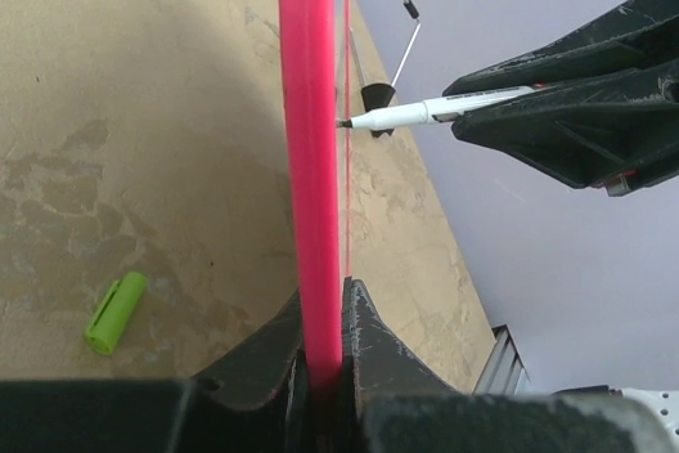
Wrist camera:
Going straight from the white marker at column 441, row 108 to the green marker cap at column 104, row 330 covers 17.8 cm.
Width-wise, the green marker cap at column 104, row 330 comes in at 1.5 cm.
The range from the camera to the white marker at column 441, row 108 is 19.2 cm.
